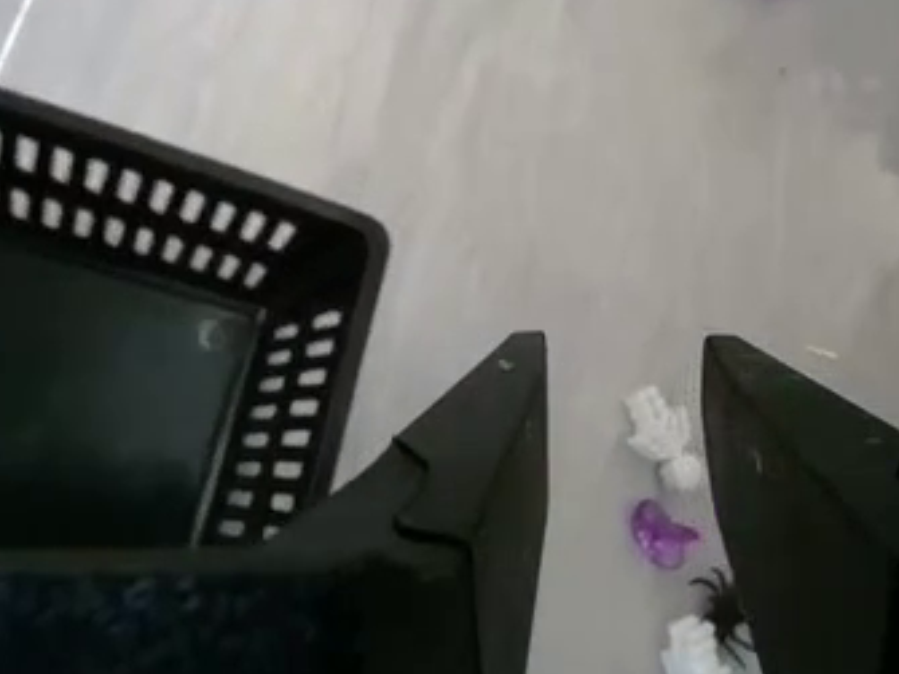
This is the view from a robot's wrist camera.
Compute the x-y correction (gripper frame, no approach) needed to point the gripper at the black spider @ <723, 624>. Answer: 4.6 cm right / 16.2 cm down.
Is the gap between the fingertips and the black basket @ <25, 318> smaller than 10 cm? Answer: No.
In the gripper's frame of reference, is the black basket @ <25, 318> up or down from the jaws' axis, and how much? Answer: 3.7 cm down.
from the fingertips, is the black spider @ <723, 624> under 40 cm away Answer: Yes.
